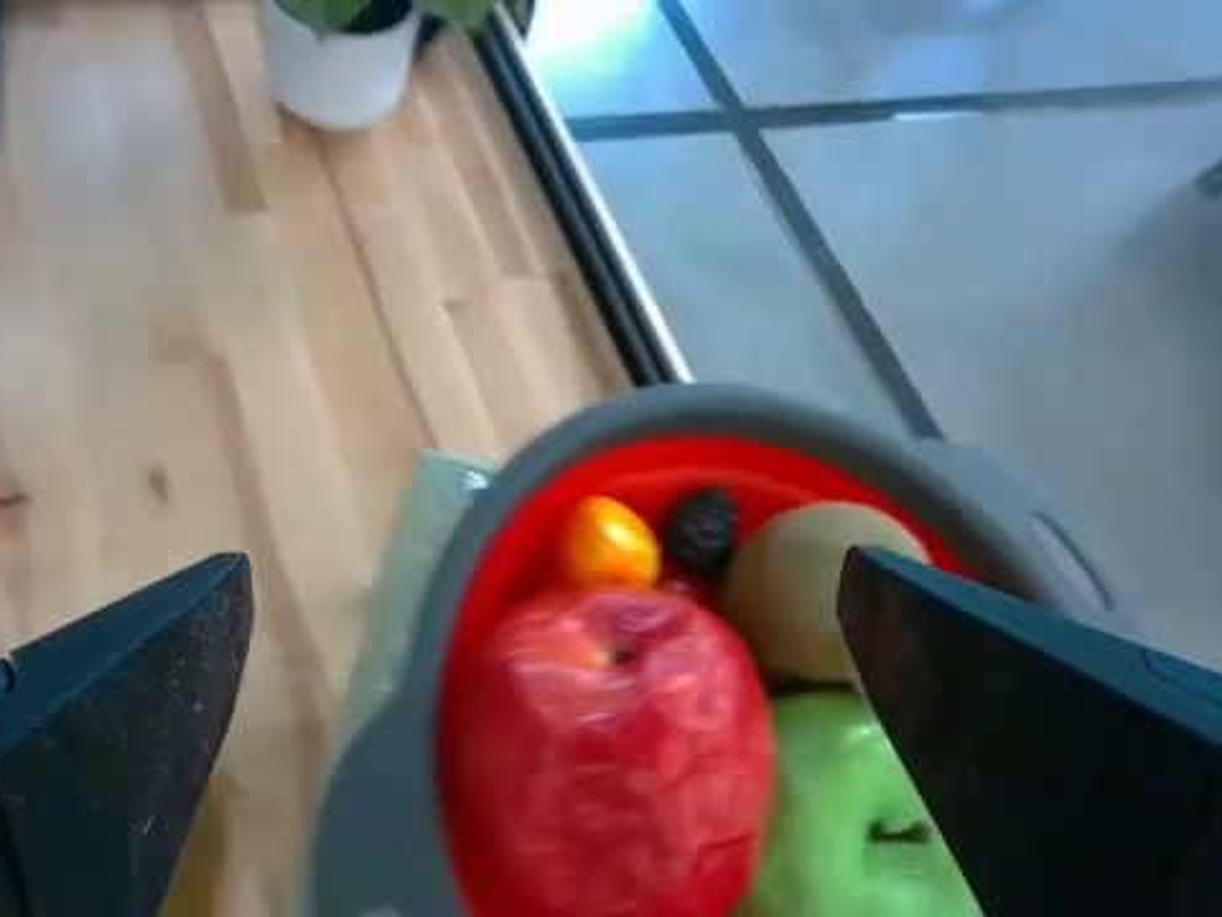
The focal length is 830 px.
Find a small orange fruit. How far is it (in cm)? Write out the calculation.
Pixel: (614, 541)
Endpoints: (558, 542), (655, 542)
Apparent span = 655 - 558 = 97 px
Actual span: about 2.7 cm
Distance = focal length * actual span / apparent span = 830 * 2.7 / 97 = 23.1 cm
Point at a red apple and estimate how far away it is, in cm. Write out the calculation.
Pixel: (609, 714)
Endpoints: (444, 750), (772, 750)
Apparent span = 772 - 444 = 328 px
Actual span: about 7.0 cm
Distance = focal length * actual span / apparent span = 830 * 7.0 / 328 = 17.7 cm
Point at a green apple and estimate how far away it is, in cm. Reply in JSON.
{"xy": [856, 796], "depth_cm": 20.4}
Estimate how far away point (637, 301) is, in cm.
51.4
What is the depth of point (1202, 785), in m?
0.060
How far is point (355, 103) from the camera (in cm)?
51.8
